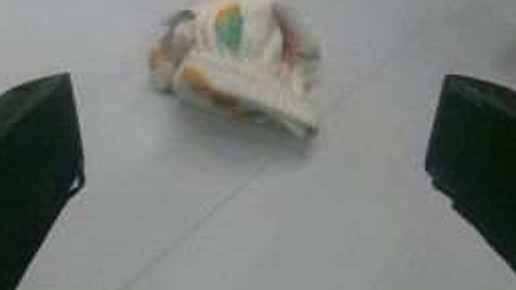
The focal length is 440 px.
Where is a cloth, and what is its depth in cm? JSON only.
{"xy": [234, 53], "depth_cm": 24.4}
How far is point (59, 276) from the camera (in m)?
0.217
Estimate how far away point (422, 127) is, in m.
0.305
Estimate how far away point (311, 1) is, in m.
0.361
